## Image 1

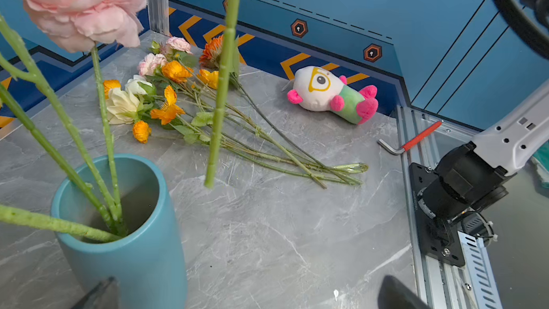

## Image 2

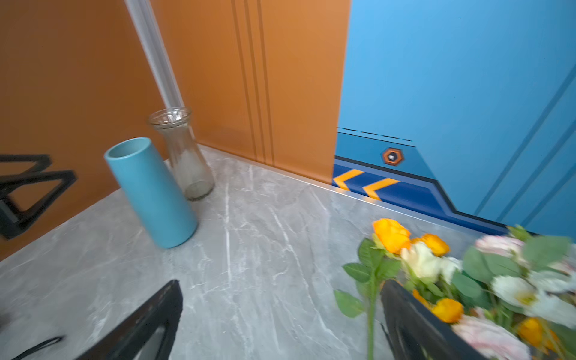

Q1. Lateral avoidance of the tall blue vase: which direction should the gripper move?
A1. right

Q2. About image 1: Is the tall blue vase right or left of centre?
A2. left

